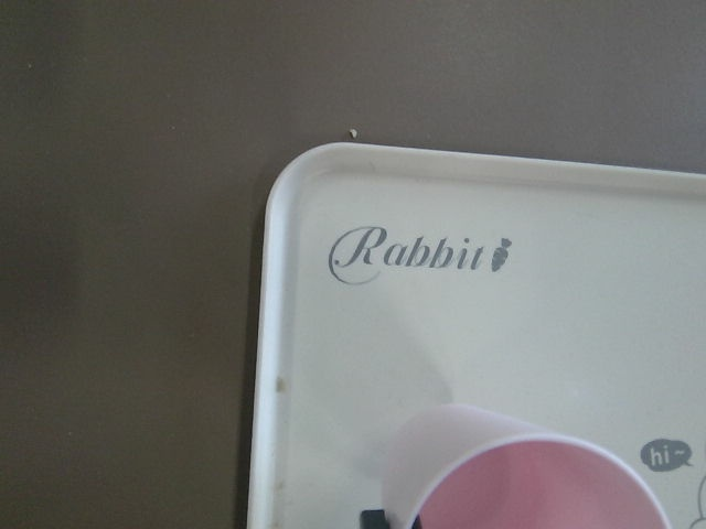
Input: Give me the range from the camera to point x=3, y=305. Reply in plain English.
Output: The distance between the lens and point x=3, y=305 is 0.216 meters.
Input: Guess how far point x=295, y=130 is from the lens. Reply in plain English.
Output: Point x=295, y=130 sits 0.237 meters from the camera.
Input: How far does point x=318, y=149 lie from the point of view of this shot? Reply in plain English.
Output: The distance from the camera to point x=318, y=149 is 0.224 meters.
Input: What's the z-distance of point x=278, y=371 from the camera? Reply in plain English.
Output: In this image, the depth of point x=278, y=371 is roughly 0.228 meters.
Input: How far apart are point x=278, y=371 and point x=3, y=305 in real space, point to point? Reply in plain English.
Output: The estimated distance from point x=3, y=305 to point x=278, y=371 is 0.119 meters.
Input: Find the difference in distance from the camera, point x=644, y=146 versus point x=98, y=252. Reply in plain English.
Output: The camera's distance to point x=644, y=146 is greater than its distance to point x=98, y=252 by 0.040 meters.
Input: I'm wondering how far point x=295, y=130 is from point x=341, y=19. Reply in plain English.
Output: Measured in 3D, the distance from point x=341, y=19 to point x=295, y=130 is 0.058 meters.
